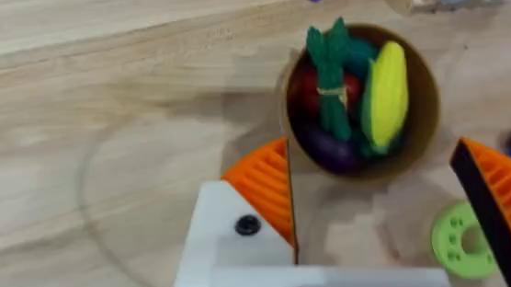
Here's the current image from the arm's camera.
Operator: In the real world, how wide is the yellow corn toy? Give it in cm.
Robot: Approximately 4.1 centimetres.
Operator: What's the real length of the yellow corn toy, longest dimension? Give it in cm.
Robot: 10.4 centimetres, roughly.
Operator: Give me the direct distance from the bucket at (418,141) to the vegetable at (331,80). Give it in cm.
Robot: Approximately 10.0 centimetres.
